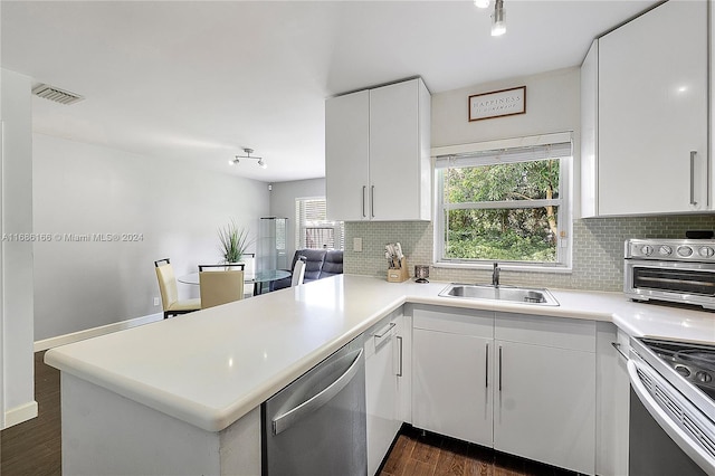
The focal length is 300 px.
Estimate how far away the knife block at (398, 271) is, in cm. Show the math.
Opposite edges: (403, 257), (403, 282)
Actual size ≈ 18.9 cm
Apparent size = 282 - 257 = 25 px
Depth = focal length × actual size / apparent size = 300 × 18.9 / 25 = 226.8 cm
